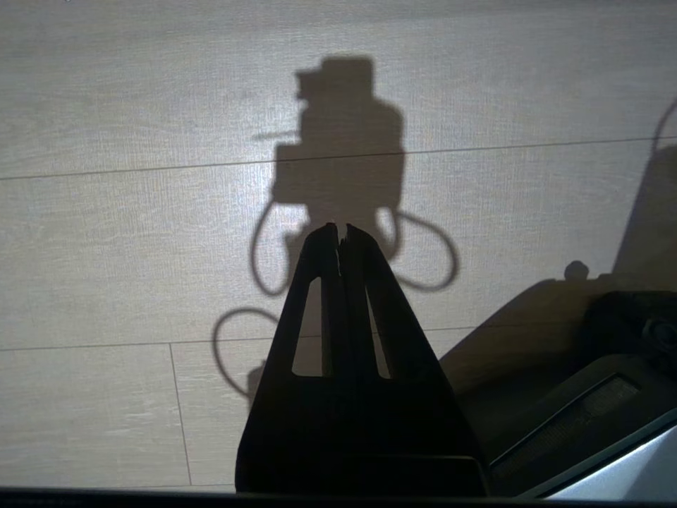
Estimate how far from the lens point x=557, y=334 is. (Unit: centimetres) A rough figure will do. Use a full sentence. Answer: The z-distance from the camera to point x=557, y=334 is 54 centimetres.
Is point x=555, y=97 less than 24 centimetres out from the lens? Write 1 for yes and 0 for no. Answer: 0
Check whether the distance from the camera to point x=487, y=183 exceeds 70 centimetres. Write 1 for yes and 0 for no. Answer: 0
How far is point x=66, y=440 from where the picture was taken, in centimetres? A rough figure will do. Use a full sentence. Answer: Measured from the camera, point x=66, y=440 is 55 centimetres away.
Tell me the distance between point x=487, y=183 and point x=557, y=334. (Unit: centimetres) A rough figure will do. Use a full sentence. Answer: The segment joining point x=487, y=183 and point x=557, y=334 has a length of 19 centimetres.
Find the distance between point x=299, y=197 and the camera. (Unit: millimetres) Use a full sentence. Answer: The camera is separated from point x=299, y=197 by 485 millimetres.
